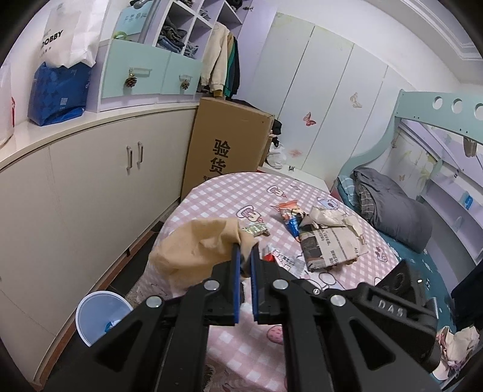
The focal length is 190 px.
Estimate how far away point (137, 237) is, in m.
0.938
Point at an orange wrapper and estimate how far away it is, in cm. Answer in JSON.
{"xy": [287, 210], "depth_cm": 35.5}
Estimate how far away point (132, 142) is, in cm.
63.4
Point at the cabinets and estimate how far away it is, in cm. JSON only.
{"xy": [91, 187], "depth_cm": 48.9}
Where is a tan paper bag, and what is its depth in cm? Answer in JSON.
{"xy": [199, 244], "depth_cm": 12.8}
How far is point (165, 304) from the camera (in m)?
0.065
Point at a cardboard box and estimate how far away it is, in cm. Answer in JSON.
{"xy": [229, 145], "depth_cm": 107.5}
